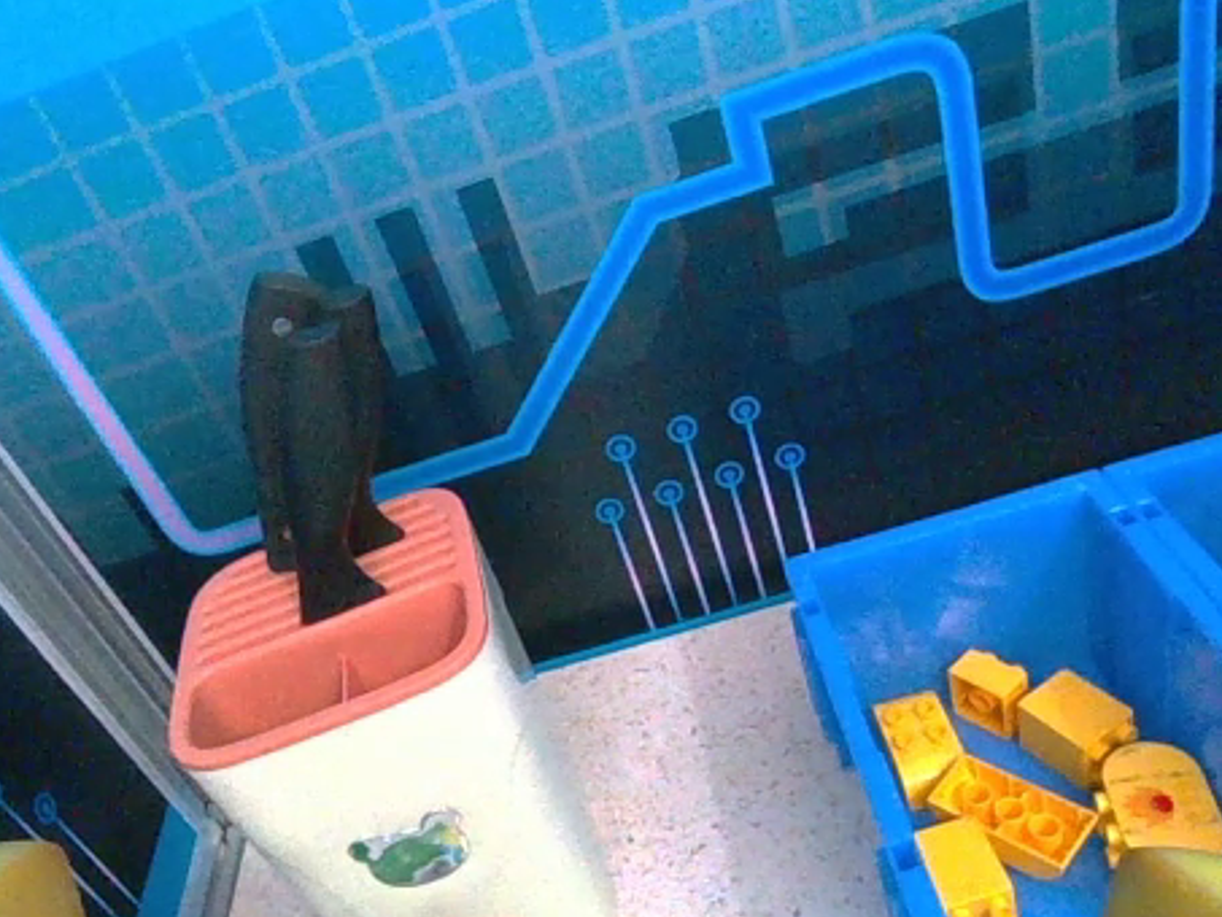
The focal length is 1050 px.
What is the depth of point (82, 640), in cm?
61.5
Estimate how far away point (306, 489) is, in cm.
40.0
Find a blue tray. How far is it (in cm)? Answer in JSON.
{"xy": [1050, 575], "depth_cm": 50.0}
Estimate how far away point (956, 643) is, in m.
0.524
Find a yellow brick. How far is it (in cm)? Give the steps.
Location: (1069, 721)
Endpoints: (1046, 764), (1100, 689)
Apparent size = √((1100 − 1046)² + (764 − 689)²) = 92 px
True size ≈ 4.2 cm
Distance from the camera = focal length × true size ÷ apparent size = 1050 × 4.2 ÷ 92 = 47.9 cm
